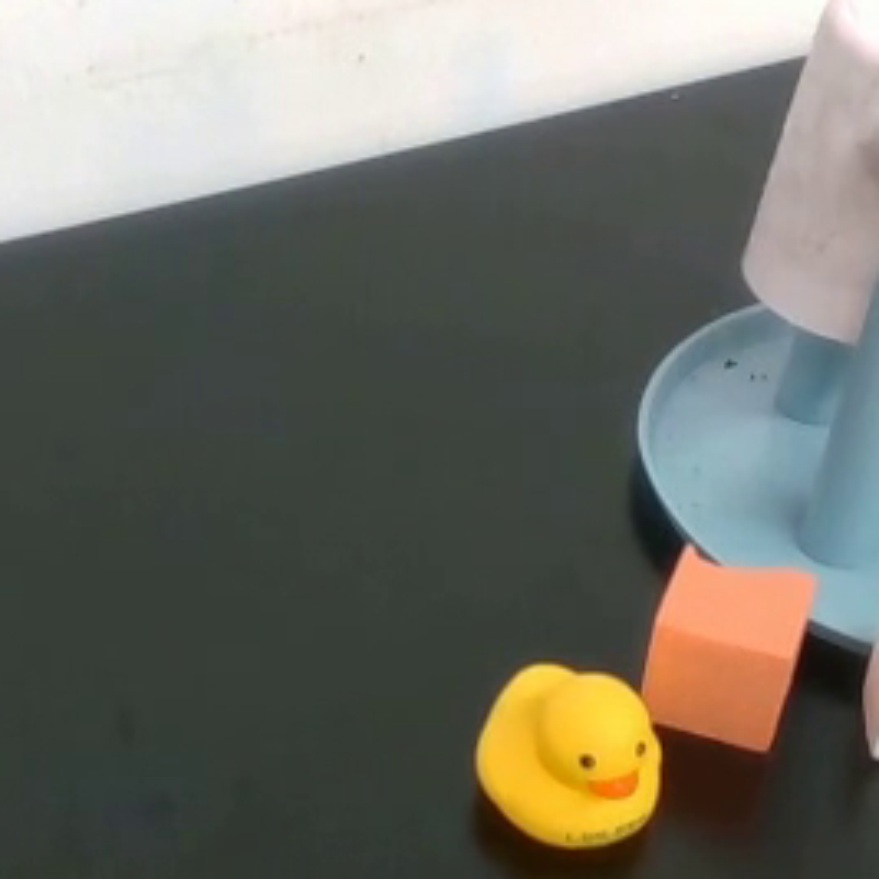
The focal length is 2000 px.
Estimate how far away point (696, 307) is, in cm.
69.2
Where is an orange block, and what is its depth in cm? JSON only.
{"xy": [725, 640], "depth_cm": 51.6}
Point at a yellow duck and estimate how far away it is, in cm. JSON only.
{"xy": [564, 758], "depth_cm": 48.7}
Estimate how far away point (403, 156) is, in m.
0.77
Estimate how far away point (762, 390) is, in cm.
64.6
